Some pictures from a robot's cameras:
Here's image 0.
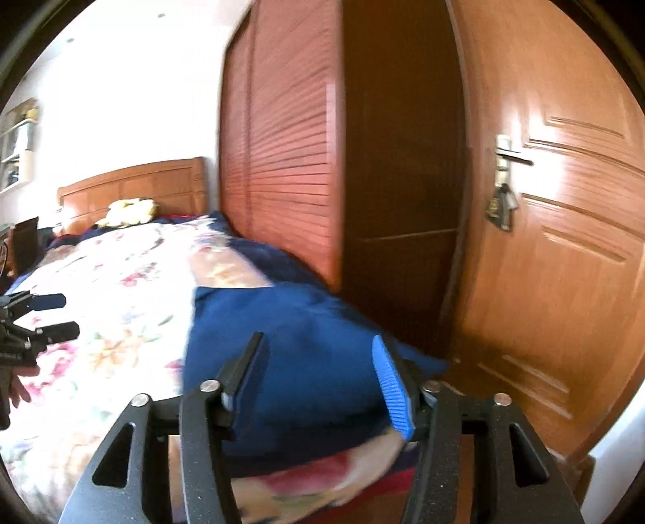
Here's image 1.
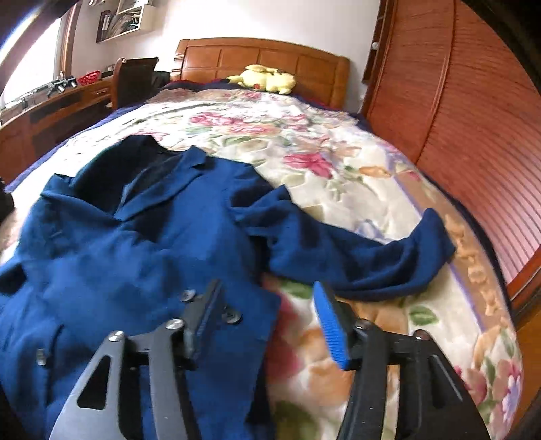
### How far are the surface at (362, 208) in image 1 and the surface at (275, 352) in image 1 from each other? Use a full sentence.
The estimated distance from the surface at (275, 352) in image 1 to the surface at (362, 208) in image 1 is 0.289 m.

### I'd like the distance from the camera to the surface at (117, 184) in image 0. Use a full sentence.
From where the picture was taken, the surface at (117, 184) in image 0 is about 1.322 m away.

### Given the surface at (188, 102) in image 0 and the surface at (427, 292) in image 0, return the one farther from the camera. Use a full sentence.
From the camera's viewpoint, the farther of the surface at (188, 102) in image 0 and the surface at (427, 292) in image 0 is the surface at (188, 102) in image 0.

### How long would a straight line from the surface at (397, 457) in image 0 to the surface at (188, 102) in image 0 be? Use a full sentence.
The vector from the surface at (397, 457) in image 0 to the surface at (188, 102) in image 0 has a length of 2.316 m.

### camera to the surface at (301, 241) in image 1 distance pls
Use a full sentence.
In camera coordinates, the surface at (301, 241) in image 1 has a depth of 0.213 m.

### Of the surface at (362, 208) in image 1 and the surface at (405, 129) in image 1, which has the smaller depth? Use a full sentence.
Of the surface at (362, 208) in image 1 and the surface at (405, 129) in image 1, the one in front from the camera's view is the surface at (362, 208) in image 1.

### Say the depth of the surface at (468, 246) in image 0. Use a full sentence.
The surface at (468, 246) in image 0 is at a depth of 0.723 m.

